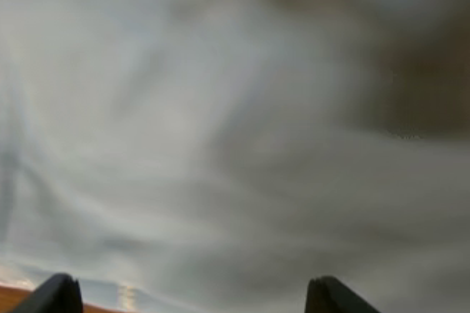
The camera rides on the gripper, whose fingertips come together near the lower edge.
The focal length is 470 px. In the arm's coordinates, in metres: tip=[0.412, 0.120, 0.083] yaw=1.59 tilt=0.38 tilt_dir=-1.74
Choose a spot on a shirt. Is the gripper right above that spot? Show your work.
Shirt: at (237, 89)
Where the gripper would land: (279, 145)
Gap right in the image: about -0.017 m
Gap up in the image: about 0.019 m
Image right, in the arm's axes = (cos(yaw), sin(yaw)) = (cos(1.59), sin(1.59)) = (-0.019, 1.000)
Image up, in the arm's axes = (-sin(yaw), cos(yaw)) = (-1.000, -0.019)
Move = gap right * image right + gap up * image up = -0.017 * (-0.019, 1.000) + 0.019 * (-1.000, -0.019) = (-0.019, -0.017) m
New position = tip + move = (0.412, 0.120) + (-0.019, -0.017) = (0.393, 0.103) m
Length of the move = sqrt((-0.019)^2 + (-0.017)^2) = 0.025 m
Lined up (within 0.02 m)? 0.025 >= 0.02, so no
